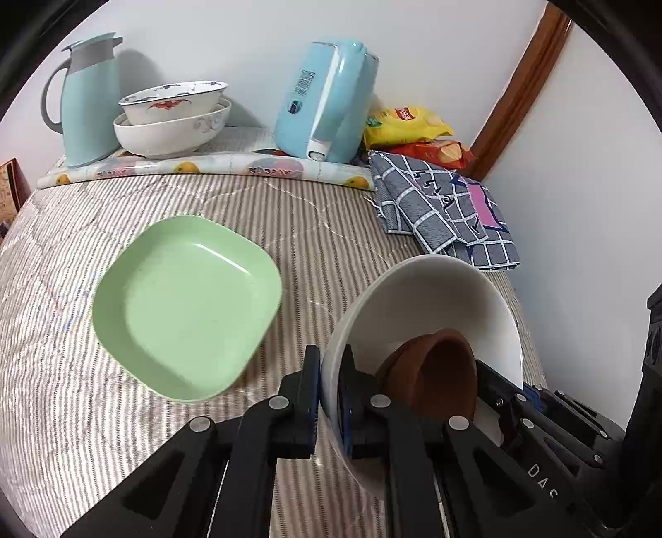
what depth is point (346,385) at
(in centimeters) Approximately 8.5 cm
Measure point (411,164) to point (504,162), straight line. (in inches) Approximately 14.4 in
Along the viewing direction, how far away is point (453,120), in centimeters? Approximately 45.7 cm
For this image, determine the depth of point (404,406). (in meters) Approximately 0.074 m
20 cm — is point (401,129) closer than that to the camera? No
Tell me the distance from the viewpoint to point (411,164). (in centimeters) Approximately 33.9 cm
